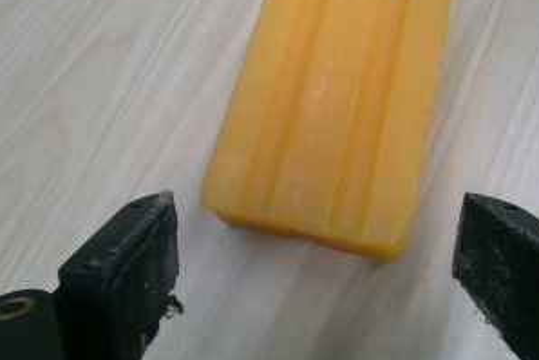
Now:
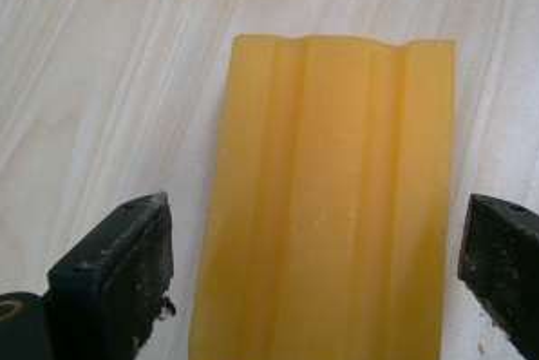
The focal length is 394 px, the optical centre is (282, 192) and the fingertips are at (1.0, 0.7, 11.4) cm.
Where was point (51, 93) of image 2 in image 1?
[116, 17]
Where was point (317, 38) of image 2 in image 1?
out of view
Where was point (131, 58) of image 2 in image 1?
out of view
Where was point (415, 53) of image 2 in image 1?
out of view
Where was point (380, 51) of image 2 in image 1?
out of view
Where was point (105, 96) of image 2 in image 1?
[160, 23]
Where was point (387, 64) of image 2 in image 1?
out of view
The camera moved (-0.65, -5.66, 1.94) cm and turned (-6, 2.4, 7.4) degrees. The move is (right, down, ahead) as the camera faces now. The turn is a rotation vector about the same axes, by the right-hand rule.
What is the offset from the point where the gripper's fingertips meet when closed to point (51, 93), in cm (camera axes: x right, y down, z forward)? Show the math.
In image 1: (116, 17)
Lens distortion: small
With the camera's turn undone = (116, 17) rotated by (6, -2.4, -7.4) degrees = (61, -13)
Shift in y = -13 − 93 = -106 px
Pixels from centre = -13 − 192 = -205 px
Depth = (focal length × move down − pixels from centre × move ahead) / shift = (394 × (-5.66) − (-205) × 1.94) / (-106) = (-2230.04 − (-397.7)) / (-106) = -1832.34 / (-106) = 17.3 cm
Right of the camera = (x − centre x) × depth / focal length = (51 − 282) × 17.3 / 394 = -10.1 cm
Down from the camera = (y − centre y) × depth / focal length = (93 − 192) × 17.3 / 394 = -4.3 cm
Offset = (right, down, depth) − fingertips = (-10.1, -4.3, 17.3) − (1.0, 0.7, 11.4) = (-11.1, -5.0, 5.9) cm
Between the fingers? no
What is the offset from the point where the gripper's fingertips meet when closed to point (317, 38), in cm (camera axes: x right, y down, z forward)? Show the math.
In image 1: out of view, so can't triangulate
Depth ≈ 12.4 cm
Right of the camera = (x − centre x) × depth / focal length = (317 − 282) × 12.4 / 394 = 1.1 cm
Down from the camera = (y − centre y) × depth / focal length = (38 − 192) × 12.4 / 394 = -4.8 cm
Offset = (right, down, depth) − fingertips = (1.1, -4.8, 12.4) − (1.0, 0.7, 11.4) = (0.1, -5.5, 1.0) cm
Between the fingers? no
